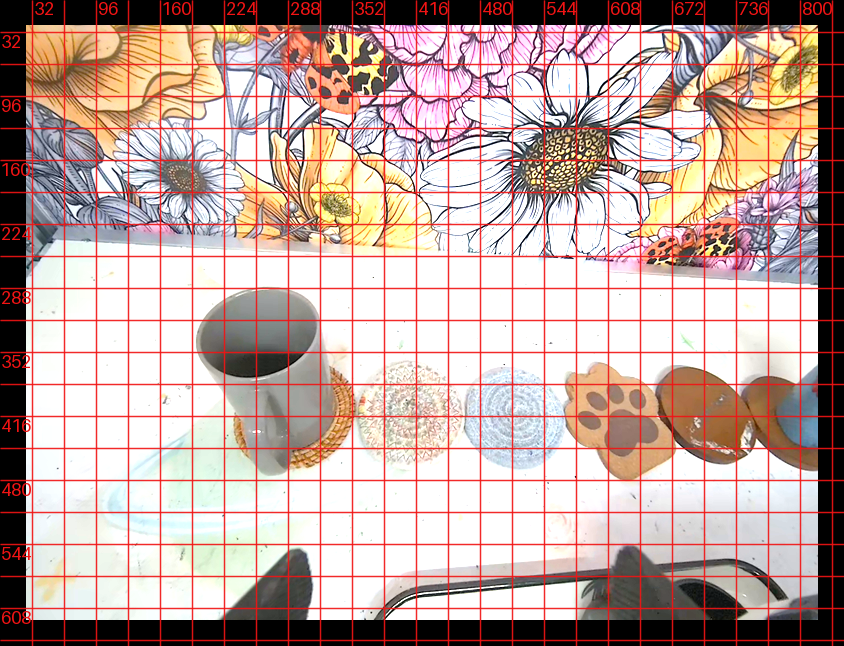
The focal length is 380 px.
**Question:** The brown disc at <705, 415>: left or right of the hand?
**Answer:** I'd say right.

